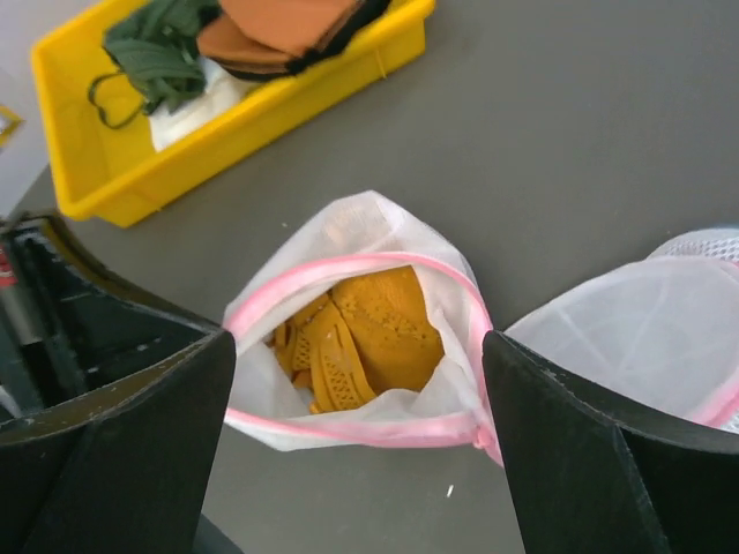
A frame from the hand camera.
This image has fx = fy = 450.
To sit in the horizontal centre of the image, should the yellow plastic tray seen at <127, 189> move right or left? Right.
Moving the yellow plastic tray seen at <127, 189> horizontally to reach the laundry bag seen at <363, 233>: right or left? Right.
Does the laundry bag seen at <363, 233> stay within the width that fits between gripper fingers opened to 10 cm? Return a boolean. False
